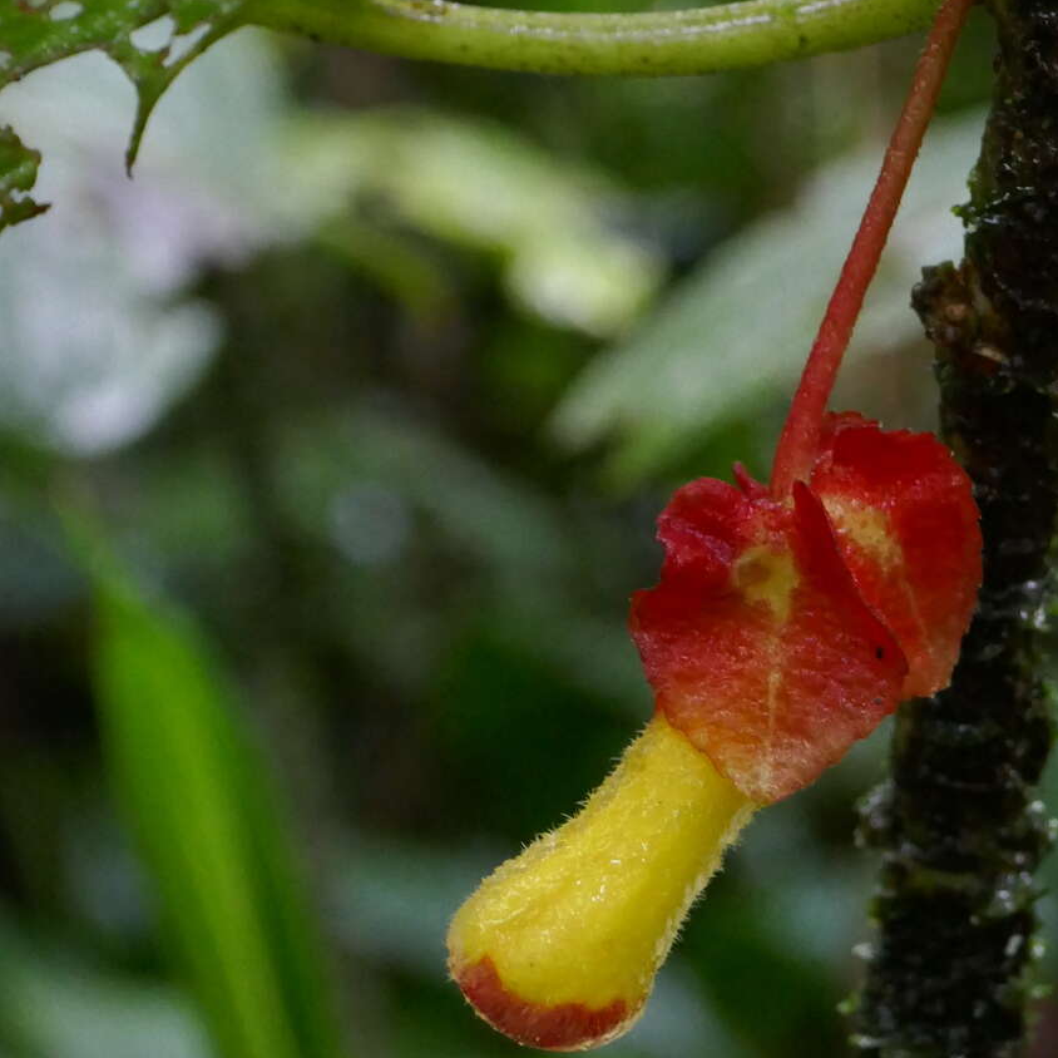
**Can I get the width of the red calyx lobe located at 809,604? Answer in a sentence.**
The real-world width of the red calyx lobe located at 809,604 is close to 21 millimeters.

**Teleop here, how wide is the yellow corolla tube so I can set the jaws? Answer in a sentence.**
The true width of the yellow corolla tube is 12 millimeters.

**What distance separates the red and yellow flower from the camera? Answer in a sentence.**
The camera's distance to the red and yellow flower comes out to 209 millimeters.

